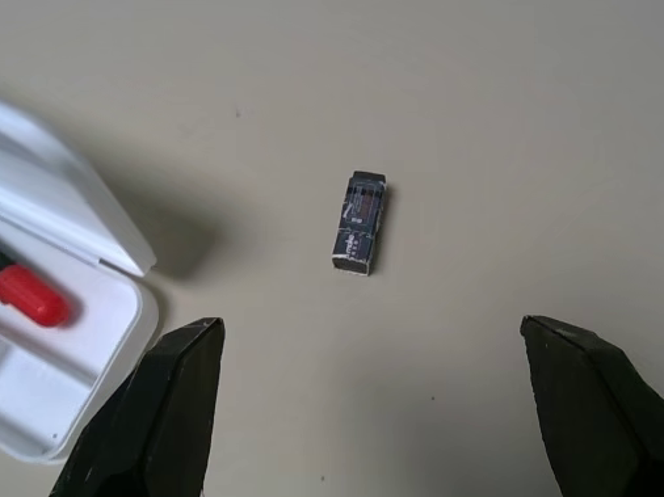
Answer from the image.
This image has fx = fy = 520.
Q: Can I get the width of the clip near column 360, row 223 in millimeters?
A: 18 mm
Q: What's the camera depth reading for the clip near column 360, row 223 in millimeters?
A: 221 mm
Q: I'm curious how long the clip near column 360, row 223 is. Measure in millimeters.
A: 45 mm
